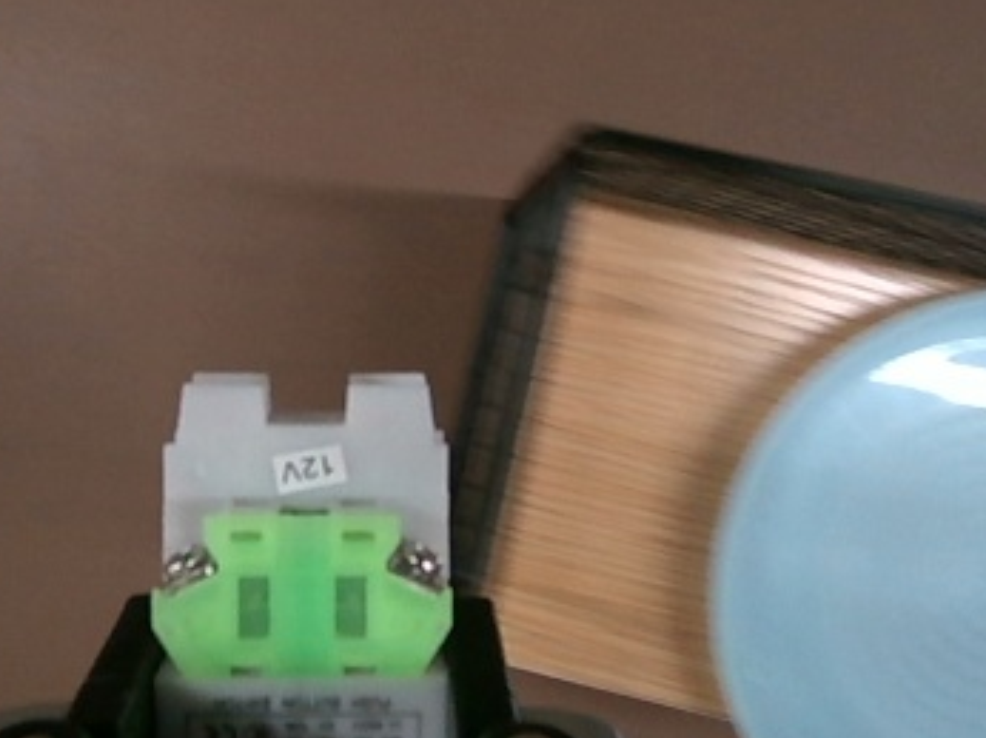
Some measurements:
The estimated width of the bright green block is 0.8 in.
The overall length of the bright green block works out to 1.5 in.
The bright green block has a depth from the camera of 5.6 in.
